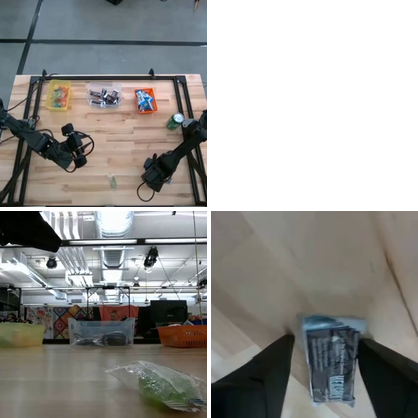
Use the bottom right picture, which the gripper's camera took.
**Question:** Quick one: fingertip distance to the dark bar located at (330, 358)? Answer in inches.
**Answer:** 0.3 in.

